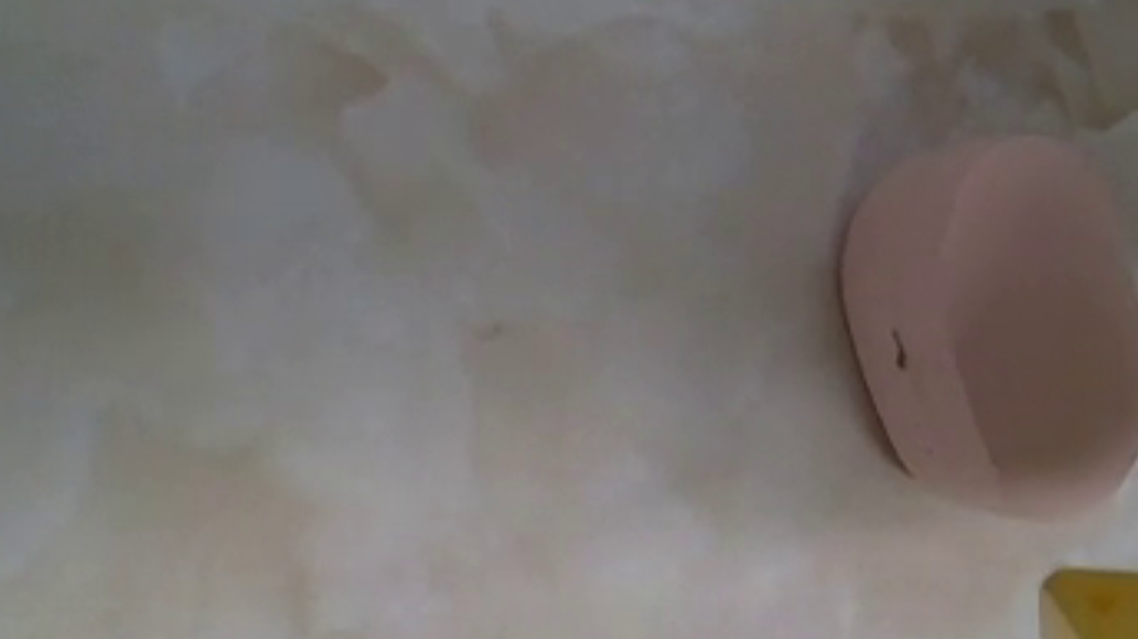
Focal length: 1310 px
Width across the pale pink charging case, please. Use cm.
about 4.5 centimeters
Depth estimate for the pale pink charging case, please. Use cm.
about 18.4 centimeters
